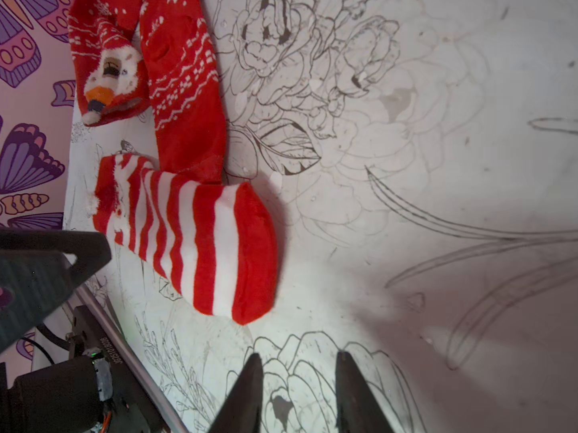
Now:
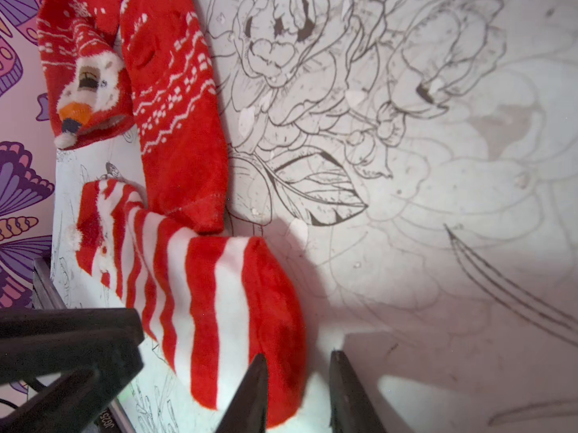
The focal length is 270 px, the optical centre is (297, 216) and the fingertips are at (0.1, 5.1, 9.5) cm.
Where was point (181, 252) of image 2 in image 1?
[190, 196]
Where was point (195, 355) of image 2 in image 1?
[197, 275]
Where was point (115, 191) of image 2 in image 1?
[130, 162]
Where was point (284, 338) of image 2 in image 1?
[263, 251]
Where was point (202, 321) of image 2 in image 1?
[203, 247]
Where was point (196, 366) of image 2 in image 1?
[198, 283]
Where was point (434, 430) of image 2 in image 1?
[356, 298]
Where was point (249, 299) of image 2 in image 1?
[238, 226]
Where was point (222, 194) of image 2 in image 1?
[221, 156]
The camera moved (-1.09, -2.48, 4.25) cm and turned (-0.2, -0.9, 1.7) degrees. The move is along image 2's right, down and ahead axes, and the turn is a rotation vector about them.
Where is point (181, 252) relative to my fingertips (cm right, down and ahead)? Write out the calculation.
Match in image 1: (190, 196)
Lens distortion: small, but non-square pixels can throw off triangulation
Depth ≈ 12.4 cm
Right of the camera ≈ -5.3 cm
Down from the camera ≈ 1.5 cm
From the fingertips = (right, down, depth) - fingertips = (-5.3, 1.5, 12.4) - (0.1, 5.1, 9.5) = (-5.4, -3.6, 2.9) cm
Between the fingers? no
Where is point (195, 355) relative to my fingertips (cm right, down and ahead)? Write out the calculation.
Match in image 1: (197, 275)
Lens distortion: small
Without the rotation = (197, 275) rotated by (0.2, 0.9, -1.7) degrees = (204, 277)
Disparity in y = 277 - 355 = -78 px
Pixels from centre = 277 - 216 = 61 px
Depth = (focal length * move down - pixels from centre * move ahead) / disparity = (270 * (-2.48) - 61 * 4.25) / (-78) = (-669.6 - 259.25) / (-78) = -928.85 / (-78) = 11.9 cm
Right of the camera ≈ -4.5 cm
Down from the camera ≈ 5.7 cm
From the fingertips = (right, down, depth) - fingertips = (-4.5, 5.7, 11.9) - (0.1, 5.1, 9.5) = (-4.6, 0.6, 2.4) cm
Between the fingers? no
